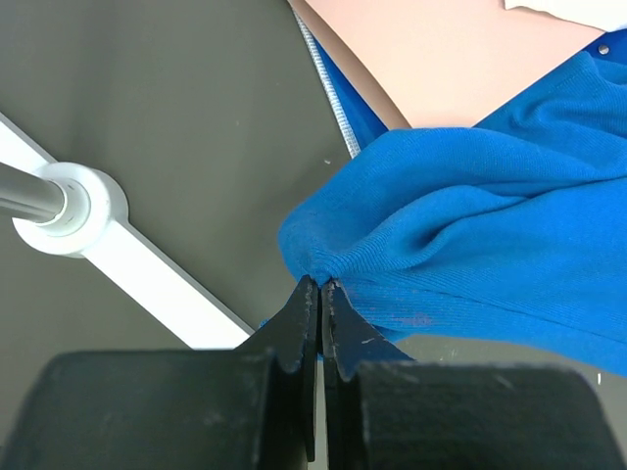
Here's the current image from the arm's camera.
**Estimate the distance between the camera and the surface at (522, 87). (in cm)**
Roughly 24.4 centimeters

**how far the surface at (530, 59) from the surface at (149, 56)
(in cm)**
Roughly 25.7 centimeters

**Determine whether the surface at (87, 194) is located at a distance greater than 10 centimeters from the camera. Answer yes or no.**
Yes

**What is the depth value of the surface at (530, 59) (cm)?**
Roughly 24.7 centimeters

